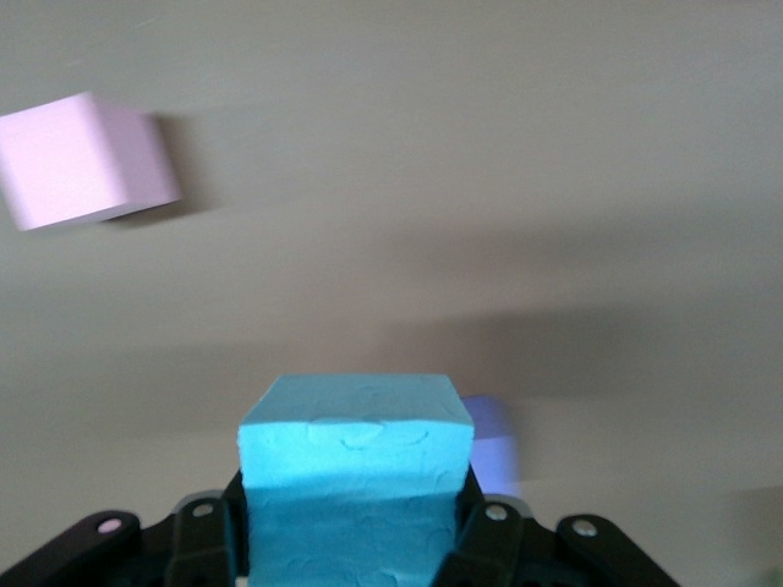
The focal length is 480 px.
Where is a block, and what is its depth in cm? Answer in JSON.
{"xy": [355, 459], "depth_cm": 11.6}
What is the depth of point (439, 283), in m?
0.329
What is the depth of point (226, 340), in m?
0.350
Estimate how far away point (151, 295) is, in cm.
34.6
